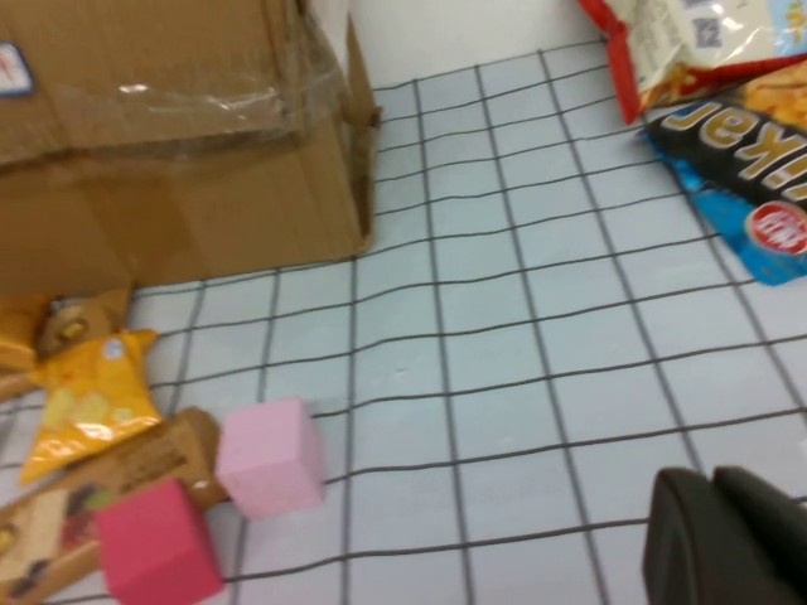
If a laser pointer held at the pink cube near (x=270, y=465) put its dot on the yellow-brown packet near (x=40, y=561), in which direction across the image was it shining, right or left?
Options: right | left
left
Suppose wrapping paper unrolled sideways across the frame reached the pink cube near (x=270, y=465) first and the yellow-brown packet near (x=40, y=561) second. Which edge, left or right, did it start at?
Options: right | left
right
If x were measured rightward from the left edge, which of the yellow bag near (x=98, y=403) and the image centre would have the higher x, the object or the centre?
Options: the object | the centre
the centre
